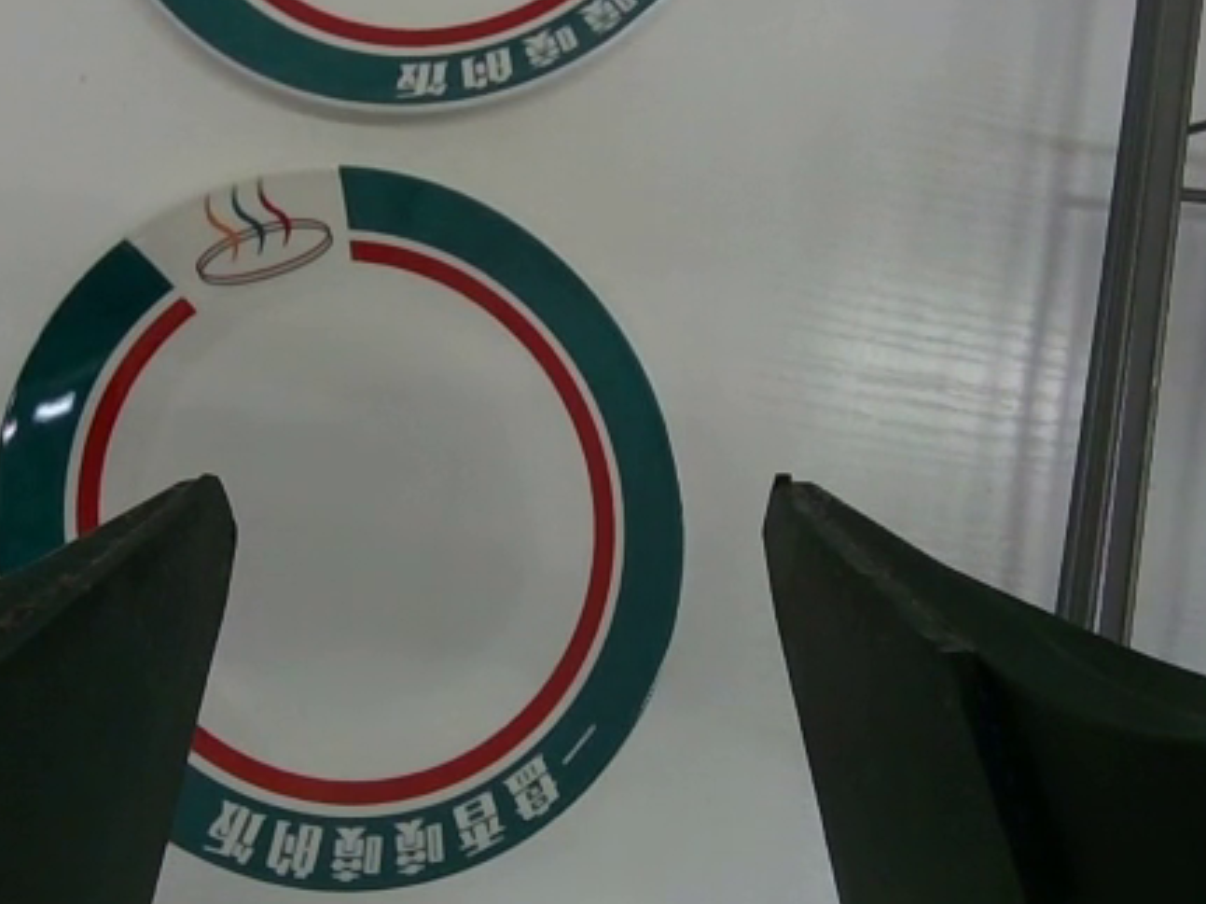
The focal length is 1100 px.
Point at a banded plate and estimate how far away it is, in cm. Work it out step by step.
Position in the image: (337, 538)
Opposite edges: (158, 221), (553, 818)
Apparent size = √((553 − 158)² + (818 − 221)²) = 716 px
True size ≈ 20.9 cm
Distance from the camera = focal length × true size / apparent size = 1100 × 20.9 / 716 = 32.1 cm
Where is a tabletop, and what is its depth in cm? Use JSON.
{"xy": [896, 118], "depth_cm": 29.6}
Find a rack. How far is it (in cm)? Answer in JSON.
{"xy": [1140, 202], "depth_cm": 20.4}
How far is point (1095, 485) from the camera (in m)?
0.206
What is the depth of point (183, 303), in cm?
32.7
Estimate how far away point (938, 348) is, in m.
0.295
